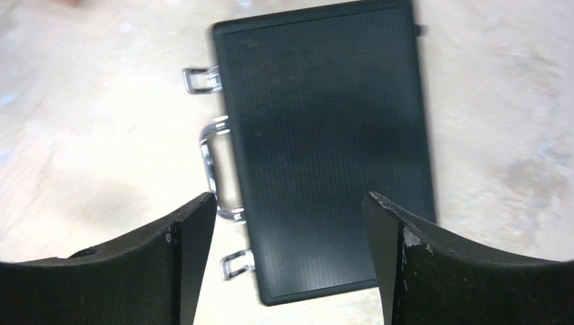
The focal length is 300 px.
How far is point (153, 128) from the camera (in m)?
0.349
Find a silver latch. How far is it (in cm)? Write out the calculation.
Location: (196, 89)
Endpoints: (201, 68), (203, 94)
Size in the image = √((203 - 201)² + (94 - 68)²) = 26 px
Real size ≈ 2.9 cm
Depth = focal length · real size / size in the image = 300 · 2.9 / 26 = 33.5 cm
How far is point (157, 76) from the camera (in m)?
0.342
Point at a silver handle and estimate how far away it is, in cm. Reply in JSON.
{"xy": [232, 216], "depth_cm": 36.2}
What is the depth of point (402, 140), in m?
0.296
